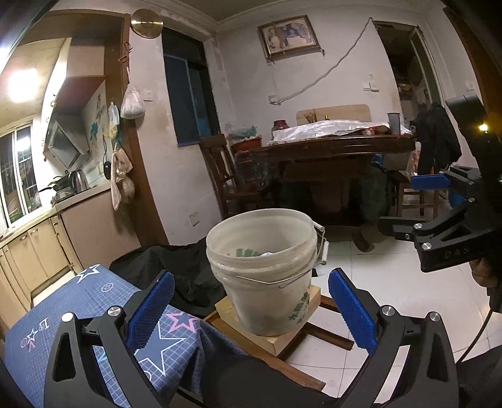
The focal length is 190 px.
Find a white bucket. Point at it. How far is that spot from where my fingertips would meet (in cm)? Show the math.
Where the fingertips would meet: pixel (250, 263), depth ≈ 13.1 cm
White bucket: pixel (269, 309), depth ≈ 37.0 cm
Forward = object depth - fingertip depth = 37.0 - 13.1 = 23.9 cm
Right of the fingertips ≈ 4.0 cm
Down from the fingertips ≈ 16.9 cm
Straight-line distance = √(forward² + right² + down²) = √(23.9² + 4.0² + 16.9²) = 29.5 cm
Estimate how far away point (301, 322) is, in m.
0.47
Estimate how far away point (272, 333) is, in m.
0.41
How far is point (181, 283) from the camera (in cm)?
90.6
